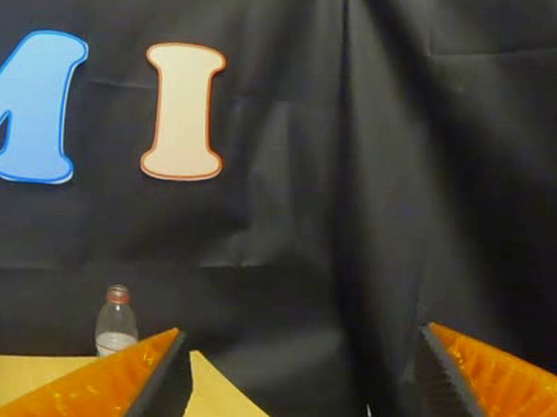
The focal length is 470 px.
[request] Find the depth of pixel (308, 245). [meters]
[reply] Estimated at 0.991 meters.
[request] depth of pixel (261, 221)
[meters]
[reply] Somewhere near 0.965 meters.
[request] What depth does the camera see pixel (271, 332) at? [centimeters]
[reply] Roughly 98.4 centimeters from the viewpoint.
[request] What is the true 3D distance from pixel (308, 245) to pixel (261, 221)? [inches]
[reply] Just about 4.7 inches.
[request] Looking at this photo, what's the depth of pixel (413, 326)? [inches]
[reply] I'd say 33.4 inches.
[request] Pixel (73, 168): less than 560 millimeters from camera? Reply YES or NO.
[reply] NO
